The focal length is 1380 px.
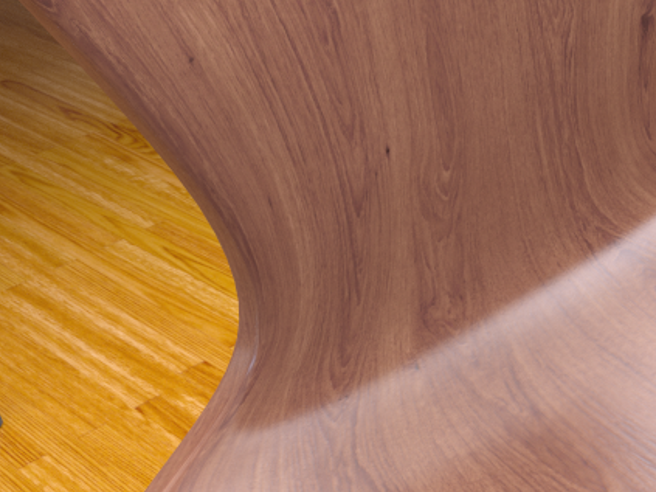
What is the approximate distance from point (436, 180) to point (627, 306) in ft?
0.28

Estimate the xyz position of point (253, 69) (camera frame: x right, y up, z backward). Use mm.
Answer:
(-19, 44, -345)

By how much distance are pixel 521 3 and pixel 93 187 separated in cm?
104

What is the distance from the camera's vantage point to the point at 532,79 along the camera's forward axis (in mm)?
421

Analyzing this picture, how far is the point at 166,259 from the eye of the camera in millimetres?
1265

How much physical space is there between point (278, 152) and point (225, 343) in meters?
0.79

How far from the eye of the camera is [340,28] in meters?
0.36

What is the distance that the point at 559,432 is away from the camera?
0.40 meters

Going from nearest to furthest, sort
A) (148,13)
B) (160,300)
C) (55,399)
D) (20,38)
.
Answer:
(148,13) → (55,399) → (160,300) → (20,38)

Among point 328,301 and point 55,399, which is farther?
point 55,399

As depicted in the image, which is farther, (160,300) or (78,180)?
(78,180)

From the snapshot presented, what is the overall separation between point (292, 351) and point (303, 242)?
3cm

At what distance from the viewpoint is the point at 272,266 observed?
363mm

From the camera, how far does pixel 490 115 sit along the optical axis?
41cm

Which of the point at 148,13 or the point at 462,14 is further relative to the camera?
the point at 462,14

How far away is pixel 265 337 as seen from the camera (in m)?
0.37

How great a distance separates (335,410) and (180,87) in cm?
10

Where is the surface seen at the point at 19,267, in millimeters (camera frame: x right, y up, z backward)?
(-287, -20, -1265)

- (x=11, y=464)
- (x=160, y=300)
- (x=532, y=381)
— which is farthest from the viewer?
(x=160, y=300)

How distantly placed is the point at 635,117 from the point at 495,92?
0.07 meters

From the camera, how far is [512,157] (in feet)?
1.39

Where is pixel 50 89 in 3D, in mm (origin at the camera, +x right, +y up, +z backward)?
(-339, 191, -1658)

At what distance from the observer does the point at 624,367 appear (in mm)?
422
